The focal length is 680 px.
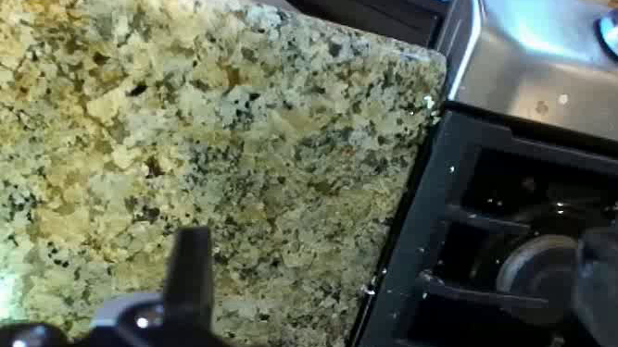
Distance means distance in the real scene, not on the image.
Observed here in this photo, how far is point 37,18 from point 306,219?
0.23 metres

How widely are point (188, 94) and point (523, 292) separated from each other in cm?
31.8

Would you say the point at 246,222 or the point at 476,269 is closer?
the point at 246,222

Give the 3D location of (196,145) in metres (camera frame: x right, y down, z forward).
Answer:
(-0.076, -0.019, 0.456)

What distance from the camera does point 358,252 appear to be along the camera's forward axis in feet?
1.70

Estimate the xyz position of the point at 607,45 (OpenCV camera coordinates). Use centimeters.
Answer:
(20.5, -8.8, 48.6)

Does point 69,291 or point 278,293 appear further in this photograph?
point 278,293

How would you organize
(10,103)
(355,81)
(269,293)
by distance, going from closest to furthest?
(10,103), (355,81), (269,293)

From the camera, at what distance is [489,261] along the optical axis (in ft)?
1.82

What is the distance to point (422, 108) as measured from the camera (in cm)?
47.8

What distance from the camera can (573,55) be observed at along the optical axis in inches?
18.62

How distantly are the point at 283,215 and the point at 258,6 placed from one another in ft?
0.49

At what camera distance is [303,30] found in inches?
17.40

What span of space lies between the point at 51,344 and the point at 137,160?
356mm

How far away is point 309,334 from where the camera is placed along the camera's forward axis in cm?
53.9

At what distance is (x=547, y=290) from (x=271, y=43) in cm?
30.8

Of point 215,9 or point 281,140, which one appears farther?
point 281,140

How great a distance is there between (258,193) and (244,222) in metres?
0.03

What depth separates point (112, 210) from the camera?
0.46 metres

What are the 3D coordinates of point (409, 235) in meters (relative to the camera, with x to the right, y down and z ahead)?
(0.074, 0.046, 0.502)

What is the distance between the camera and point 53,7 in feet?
1.31

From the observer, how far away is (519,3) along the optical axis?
1.584ft

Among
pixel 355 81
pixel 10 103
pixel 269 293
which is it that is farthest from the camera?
pixel 269 293
